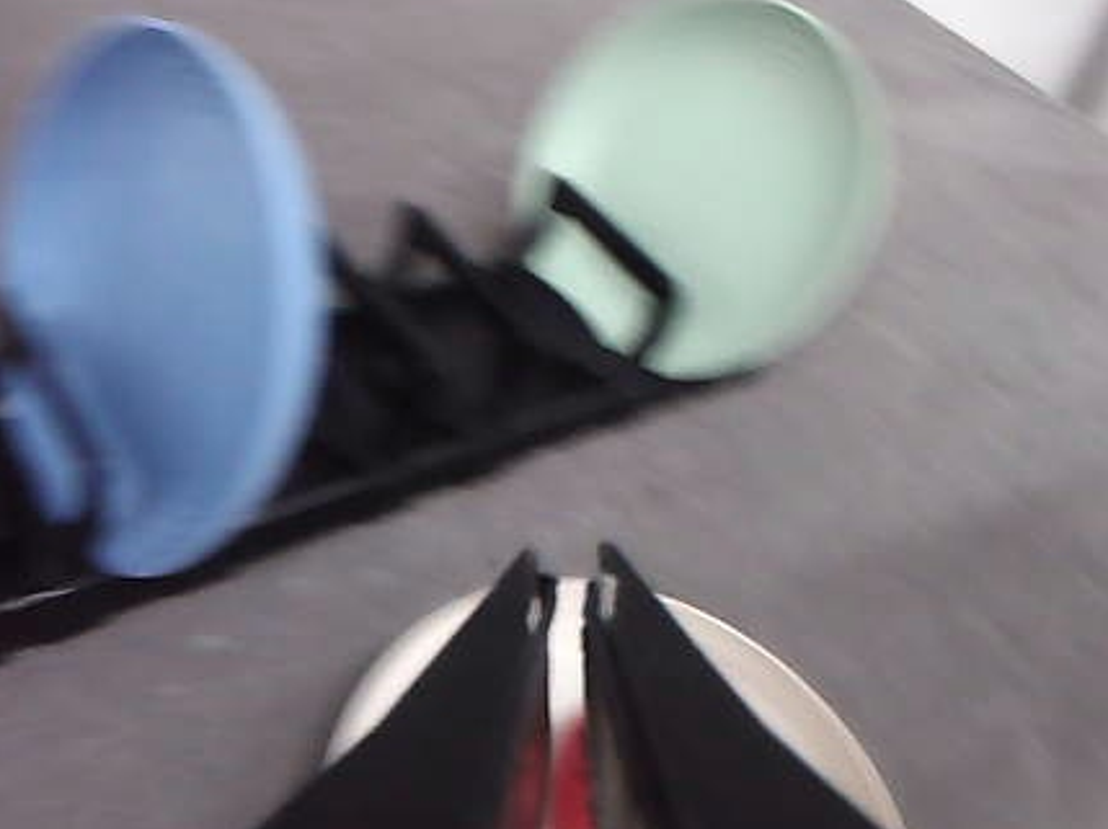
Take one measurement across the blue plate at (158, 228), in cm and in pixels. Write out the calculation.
True size: about 19.7 cm
Edges: (140, 23), (178, 569)
Size in pixels = sqrt((178 - 140)^2 + (569 - 23)^2) = 547 px
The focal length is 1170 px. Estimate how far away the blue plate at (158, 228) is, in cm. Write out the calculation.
Depth = focal length * true size / size in pixels = 1170 * 19.7 / 547 = 42.1 cm
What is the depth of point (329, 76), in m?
0.78
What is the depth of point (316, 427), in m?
0.52
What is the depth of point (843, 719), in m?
0.48
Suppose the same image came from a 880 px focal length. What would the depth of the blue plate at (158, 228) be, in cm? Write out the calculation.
Depth = focal length * true size / size in pixels = 880 * 19.7 / 547 = 31.7 cm
